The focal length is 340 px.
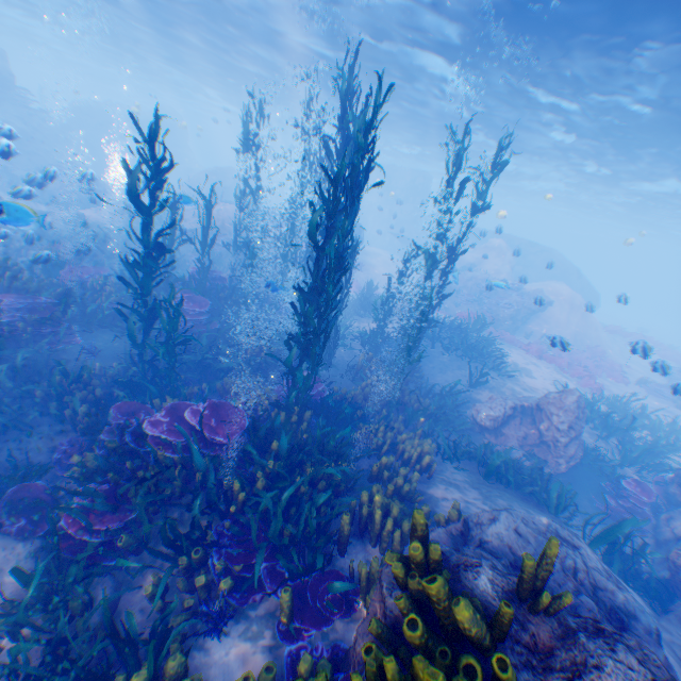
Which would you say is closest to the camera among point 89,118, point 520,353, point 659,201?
point 520,353

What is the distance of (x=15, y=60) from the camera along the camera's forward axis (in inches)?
2195

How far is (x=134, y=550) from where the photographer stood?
519 centimetres

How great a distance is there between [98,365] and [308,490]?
6792mm

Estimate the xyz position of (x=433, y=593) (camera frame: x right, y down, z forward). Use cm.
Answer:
(82, 222, 299)

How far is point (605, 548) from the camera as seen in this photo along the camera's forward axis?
743cm

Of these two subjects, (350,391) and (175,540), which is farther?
(350,391)

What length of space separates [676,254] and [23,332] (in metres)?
102

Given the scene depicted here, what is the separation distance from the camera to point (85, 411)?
743 centimetres

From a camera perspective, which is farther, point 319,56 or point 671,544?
point 319,56

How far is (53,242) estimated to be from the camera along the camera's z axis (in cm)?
1742

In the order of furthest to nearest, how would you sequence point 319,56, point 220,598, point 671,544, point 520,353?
point 319,56 → point 520,353 → point 671,544 → point 220,598

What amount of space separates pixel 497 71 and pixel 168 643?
21.9m

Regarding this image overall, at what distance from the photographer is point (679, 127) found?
53.2 ft

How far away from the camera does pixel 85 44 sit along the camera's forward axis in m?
32.2

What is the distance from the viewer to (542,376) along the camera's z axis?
1625 cm

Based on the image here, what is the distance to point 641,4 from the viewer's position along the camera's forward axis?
31.8ft

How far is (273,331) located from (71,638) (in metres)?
8.59

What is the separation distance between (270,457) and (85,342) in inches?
272

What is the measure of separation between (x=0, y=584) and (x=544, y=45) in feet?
67.5

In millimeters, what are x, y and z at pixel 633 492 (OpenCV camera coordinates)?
(8320, 4304, 9664)

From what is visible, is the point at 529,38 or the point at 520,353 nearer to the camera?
the point at 529,38

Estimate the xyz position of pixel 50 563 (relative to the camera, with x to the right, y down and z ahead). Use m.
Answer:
(-4.18, 3.21, 4.91)
